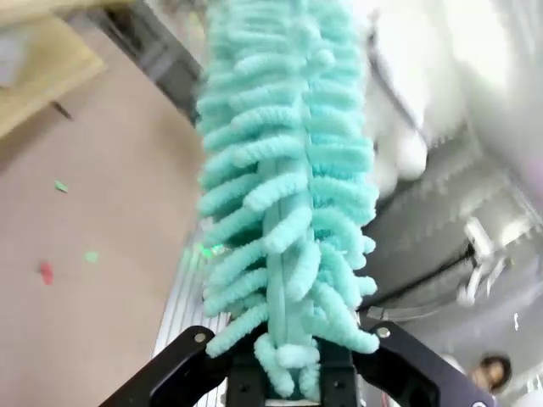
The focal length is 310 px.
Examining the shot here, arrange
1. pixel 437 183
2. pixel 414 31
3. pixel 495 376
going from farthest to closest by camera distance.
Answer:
pixel 437 183
pixel 414 31
pixel 495 376

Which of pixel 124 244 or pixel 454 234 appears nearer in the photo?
pixel 124 244

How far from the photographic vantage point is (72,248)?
44.0 cm

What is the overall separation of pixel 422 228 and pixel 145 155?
2972 mm

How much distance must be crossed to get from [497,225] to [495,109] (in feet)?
3.671

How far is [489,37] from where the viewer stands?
1.701 m

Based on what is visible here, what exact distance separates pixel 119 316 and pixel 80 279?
3.63 inches

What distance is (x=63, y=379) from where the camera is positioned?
1.028 ft

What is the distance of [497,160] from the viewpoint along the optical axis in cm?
270.1

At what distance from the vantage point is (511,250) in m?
2.202

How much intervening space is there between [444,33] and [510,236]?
2.009 metres

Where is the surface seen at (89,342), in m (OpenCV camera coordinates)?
(-0.282, 0.208, 0.385)

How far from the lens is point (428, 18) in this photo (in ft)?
7.193

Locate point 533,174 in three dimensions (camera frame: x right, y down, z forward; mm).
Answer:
(2461, -320, 2130)

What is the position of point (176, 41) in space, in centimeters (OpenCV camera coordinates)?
(-55.3, -96.1, 154.0)

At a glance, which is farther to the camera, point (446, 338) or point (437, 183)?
point (437, 183)

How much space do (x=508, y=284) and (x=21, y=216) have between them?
309.0 cm

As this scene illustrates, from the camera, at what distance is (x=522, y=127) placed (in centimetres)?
199.6

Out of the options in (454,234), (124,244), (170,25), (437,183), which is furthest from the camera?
(437,183)

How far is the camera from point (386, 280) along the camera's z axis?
2956 millimetres

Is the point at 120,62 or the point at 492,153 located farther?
the point at 492,153

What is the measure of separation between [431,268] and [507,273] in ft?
2.572

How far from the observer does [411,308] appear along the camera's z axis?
8.672ft
